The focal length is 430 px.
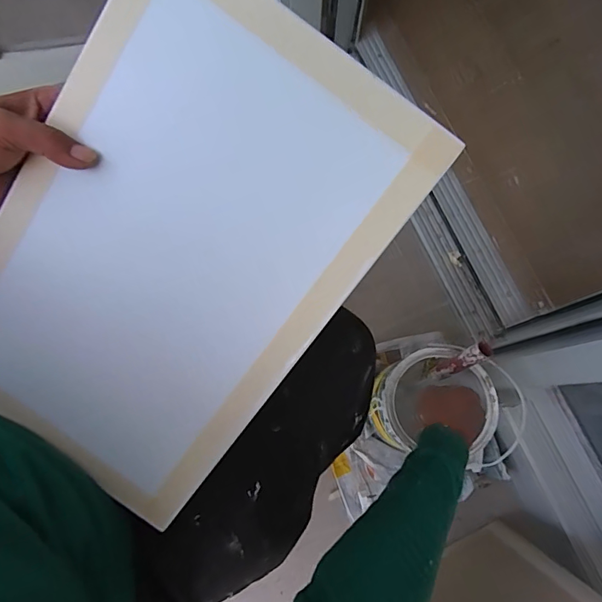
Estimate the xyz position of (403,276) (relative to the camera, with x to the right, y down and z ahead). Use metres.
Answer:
(0.217, -0.051, 0.917)

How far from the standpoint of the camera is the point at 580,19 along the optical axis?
104.4cm

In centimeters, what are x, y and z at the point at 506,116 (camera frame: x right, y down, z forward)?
(45.5, -40.8, 96.1)

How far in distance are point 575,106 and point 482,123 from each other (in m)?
0.225

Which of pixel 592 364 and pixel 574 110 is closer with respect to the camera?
pixel 592 364

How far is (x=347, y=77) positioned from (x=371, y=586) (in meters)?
0.408

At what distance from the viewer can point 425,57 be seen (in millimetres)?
988

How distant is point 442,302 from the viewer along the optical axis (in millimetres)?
899

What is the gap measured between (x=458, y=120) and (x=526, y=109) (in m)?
0.176

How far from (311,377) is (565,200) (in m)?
0.806

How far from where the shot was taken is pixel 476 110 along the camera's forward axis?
96.1 cm

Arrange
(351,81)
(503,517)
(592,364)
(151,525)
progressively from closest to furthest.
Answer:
(351,81)
(151,525)
(592,364)
(503,517)

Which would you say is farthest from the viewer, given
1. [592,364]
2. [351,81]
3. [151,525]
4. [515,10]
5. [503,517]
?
[515,10]

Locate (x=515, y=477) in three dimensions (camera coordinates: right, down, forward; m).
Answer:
(0.389, 0.321, 0.788)

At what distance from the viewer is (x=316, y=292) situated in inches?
13.09

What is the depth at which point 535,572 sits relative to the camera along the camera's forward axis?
68.2cm

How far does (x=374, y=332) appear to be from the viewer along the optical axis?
0.890 m

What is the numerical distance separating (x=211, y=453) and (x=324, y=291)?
171 millimetres

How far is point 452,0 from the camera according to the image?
1.036 m

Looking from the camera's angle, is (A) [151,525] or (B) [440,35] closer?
(A) [151,525]

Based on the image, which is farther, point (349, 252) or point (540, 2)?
point (540, 2)

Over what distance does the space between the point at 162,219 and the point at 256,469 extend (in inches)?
9.48

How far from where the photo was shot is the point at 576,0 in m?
1.063
